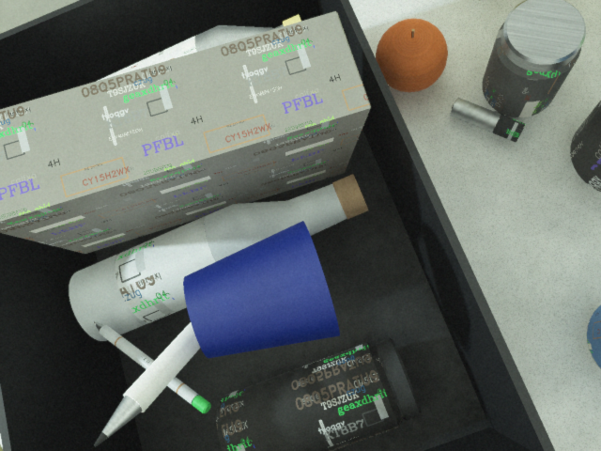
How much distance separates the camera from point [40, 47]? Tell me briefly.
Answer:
Roughly 426 mm from the viewpoint.
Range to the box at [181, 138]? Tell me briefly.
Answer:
292 mm.
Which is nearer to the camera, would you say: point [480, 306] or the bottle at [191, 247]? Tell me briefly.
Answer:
Point [480, 306], I think.
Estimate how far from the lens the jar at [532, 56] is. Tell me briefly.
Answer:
Around 415 mm.
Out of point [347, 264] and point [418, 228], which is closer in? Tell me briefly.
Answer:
Point [418, 228], I think.
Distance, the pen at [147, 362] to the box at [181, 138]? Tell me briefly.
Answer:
~170 mm
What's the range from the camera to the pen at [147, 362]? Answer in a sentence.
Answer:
I'd estimate 375 mm.
